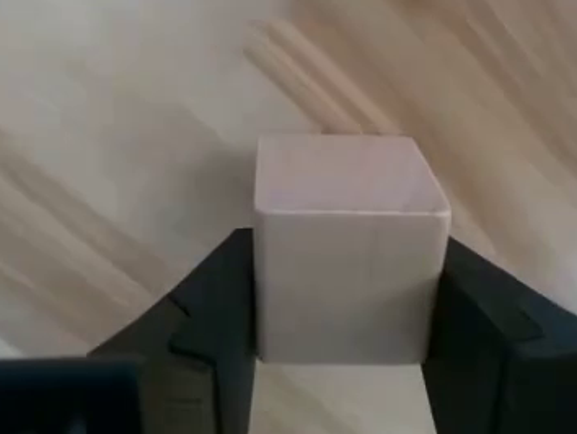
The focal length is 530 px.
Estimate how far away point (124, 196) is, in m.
0.12
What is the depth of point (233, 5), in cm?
10.6
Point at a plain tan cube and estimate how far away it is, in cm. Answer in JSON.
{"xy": [351, 199], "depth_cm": 8.2}
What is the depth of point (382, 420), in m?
0.14
